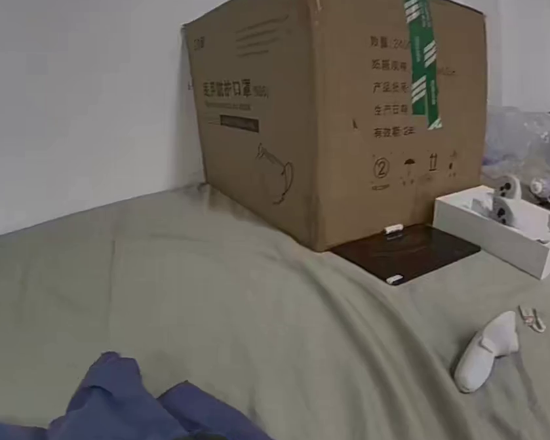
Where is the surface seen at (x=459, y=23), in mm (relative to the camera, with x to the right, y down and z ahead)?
(418, -436, 706)

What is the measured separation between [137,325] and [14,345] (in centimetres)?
19.0

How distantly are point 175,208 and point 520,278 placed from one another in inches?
31.13

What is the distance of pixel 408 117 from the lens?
2.297ft

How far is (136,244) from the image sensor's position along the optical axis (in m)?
0.725

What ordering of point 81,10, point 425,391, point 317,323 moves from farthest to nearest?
point 81,10 > point 317,323 > point 425,391

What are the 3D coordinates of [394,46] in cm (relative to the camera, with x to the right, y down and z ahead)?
(23.0, -32.2, 63.7)

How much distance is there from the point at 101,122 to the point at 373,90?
2.398ft

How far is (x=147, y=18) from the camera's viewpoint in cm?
94.2

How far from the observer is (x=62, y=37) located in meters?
0.833

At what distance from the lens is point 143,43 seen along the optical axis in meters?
0.959

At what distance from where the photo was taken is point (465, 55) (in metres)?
0.739

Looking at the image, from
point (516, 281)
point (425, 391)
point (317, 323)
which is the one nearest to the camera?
point (425, 391)

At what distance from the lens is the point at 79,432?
250 mm

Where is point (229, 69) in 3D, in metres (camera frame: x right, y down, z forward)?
(-0.092, -0.354, 0.831)

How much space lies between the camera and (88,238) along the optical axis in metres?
0.778

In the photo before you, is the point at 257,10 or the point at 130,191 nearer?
the point at 257,10

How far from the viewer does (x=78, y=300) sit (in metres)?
0.533

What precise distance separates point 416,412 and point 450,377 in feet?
0.236

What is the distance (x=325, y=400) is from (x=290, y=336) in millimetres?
112

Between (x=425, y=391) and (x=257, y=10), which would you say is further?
(x=257, y=10)

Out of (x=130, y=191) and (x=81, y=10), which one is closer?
(x=81, y=10)

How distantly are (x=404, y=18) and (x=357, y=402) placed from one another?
0.651 metres
